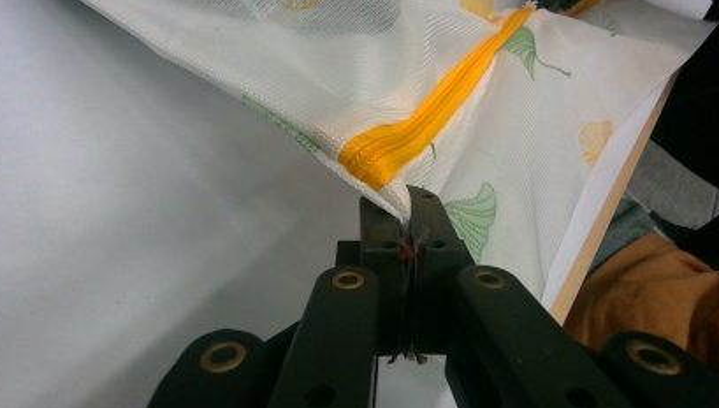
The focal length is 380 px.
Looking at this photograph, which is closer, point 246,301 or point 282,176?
point 246,301

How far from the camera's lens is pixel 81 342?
10.4 cm

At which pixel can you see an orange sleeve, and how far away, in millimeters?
(656,294), 227 millimeters

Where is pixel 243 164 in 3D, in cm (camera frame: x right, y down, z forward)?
(-4.4, -1.5, 14.4)

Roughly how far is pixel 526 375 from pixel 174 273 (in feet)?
0.352

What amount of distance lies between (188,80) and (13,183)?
0.068 metres

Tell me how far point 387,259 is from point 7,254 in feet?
0.365

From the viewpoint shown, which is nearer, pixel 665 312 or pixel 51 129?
pixel 51 129

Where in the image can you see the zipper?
(428, 120)

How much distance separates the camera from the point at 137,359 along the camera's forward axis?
0.107 meters

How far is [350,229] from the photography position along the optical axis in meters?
0.147

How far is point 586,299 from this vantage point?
0.239 metres

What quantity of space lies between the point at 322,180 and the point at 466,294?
9.8cm

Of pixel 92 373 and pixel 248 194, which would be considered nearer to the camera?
pixel 92 373

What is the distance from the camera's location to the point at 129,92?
5.55 inches

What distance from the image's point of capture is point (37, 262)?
109 millimetres

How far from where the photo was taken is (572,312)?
0.236 metres

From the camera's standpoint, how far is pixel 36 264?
10.9cm

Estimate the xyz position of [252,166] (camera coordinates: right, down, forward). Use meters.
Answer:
(-0.041, -0.014, 0.145)
